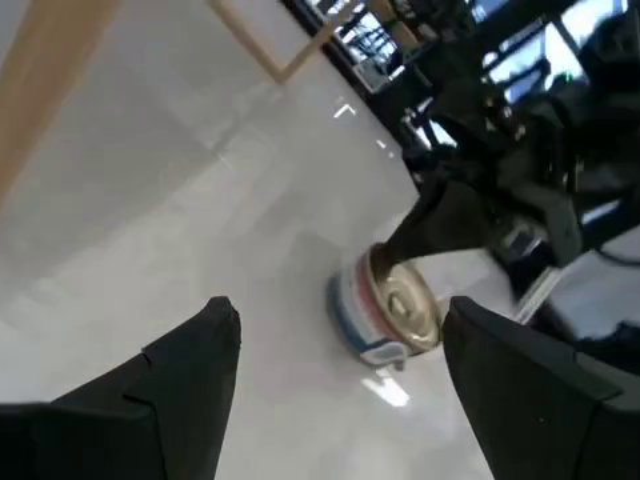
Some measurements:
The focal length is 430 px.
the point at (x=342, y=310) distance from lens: 30.8 centimeters
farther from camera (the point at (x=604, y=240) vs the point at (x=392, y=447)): the point at (x=604, y=240)
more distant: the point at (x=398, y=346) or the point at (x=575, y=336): the point at (x=575, y=336)
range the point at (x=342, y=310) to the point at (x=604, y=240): 56.3 centimeters
